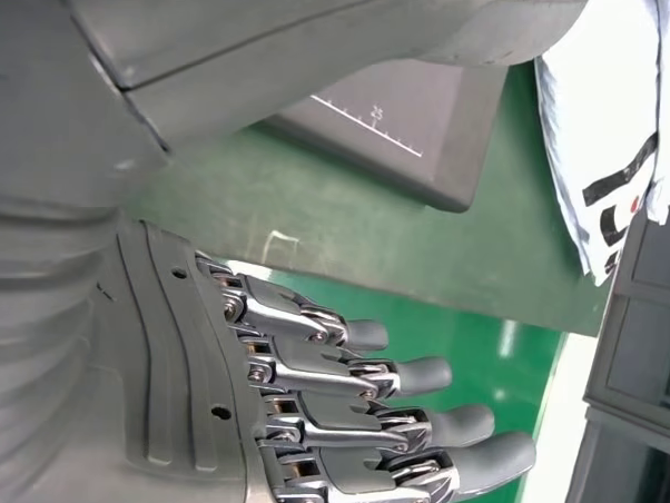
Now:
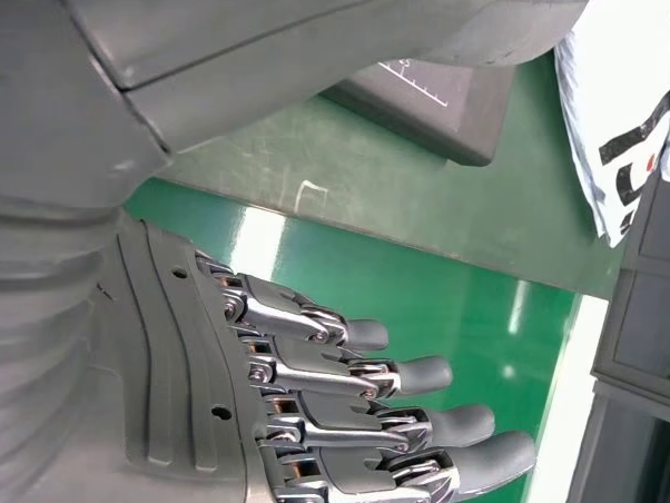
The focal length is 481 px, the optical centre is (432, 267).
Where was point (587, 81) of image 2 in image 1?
[569, 126]
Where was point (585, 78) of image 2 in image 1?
[568, 122]
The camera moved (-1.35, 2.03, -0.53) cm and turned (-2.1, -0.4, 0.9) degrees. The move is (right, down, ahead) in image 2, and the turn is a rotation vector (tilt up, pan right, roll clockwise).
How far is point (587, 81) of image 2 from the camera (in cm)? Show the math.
Same point in image 1: (569, 126)
Lens distortion: small
Corrected for the turn = (569, 126) rotated by (2.1, 0.4, -0.9) degrees = (572, 104)
Parallax in y = 104 − 81 = 23 px
Pixels from centre = 104 − 267 = -163 px
Depth = (focal length × move down − pixels from centre × move ahead) / parallax = (481 × 2.03 − (-163) × (-0.53)) / 23 = (976.43 − 86.39) / 23 = 890.04 / 23 = 38.7 cm
